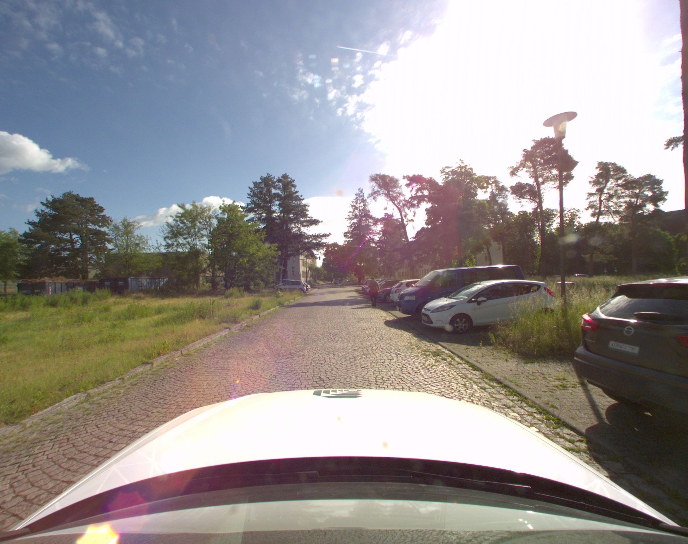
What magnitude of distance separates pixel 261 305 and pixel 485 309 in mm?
10196

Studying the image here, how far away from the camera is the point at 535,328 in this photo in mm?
6753

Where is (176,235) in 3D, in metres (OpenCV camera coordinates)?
(-17.14, -3.67, 29.76)

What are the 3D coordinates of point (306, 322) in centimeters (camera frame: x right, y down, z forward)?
(-138, 181, 1073)

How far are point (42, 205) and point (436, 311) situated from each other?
71.1 meters

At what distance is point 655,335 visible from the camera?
284cm

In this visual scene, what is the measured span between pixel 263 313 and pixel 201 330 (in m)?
5.21

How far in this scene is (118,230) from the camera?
58.6 meters

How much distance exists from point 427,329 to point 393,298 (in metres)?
7.44

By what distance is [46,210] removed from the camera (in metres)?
52.5

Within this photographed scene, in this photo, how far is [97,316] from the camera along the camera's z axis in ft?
37.7

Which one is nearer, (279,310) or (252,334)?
(252,334)

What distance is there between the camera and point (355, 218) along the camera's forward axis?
7914 cm

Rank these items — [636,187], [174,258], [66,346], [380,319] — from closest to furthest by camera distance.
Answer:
[66,346] < [380,319] < [174,258] < [636,187]

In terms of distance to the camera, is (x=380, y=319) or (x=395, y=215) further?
(x=395, y=215)

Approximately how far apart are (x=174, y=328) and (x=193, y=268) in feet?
81.8

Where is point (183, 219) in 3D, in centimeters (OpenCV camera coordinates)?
(-1681, -543, 3052)

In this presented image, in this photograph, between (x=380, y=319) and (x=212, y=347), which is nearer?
(x=212, y=347)

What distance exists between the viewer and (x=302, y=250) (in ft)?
175

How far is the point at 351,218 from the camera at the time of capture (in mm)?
77850

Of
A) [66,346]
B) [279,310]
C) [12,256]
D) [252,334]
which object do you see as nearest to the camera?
[66,346]

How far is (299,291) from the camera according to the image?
3219cm

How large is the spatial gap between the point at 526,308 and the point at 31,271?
226ft
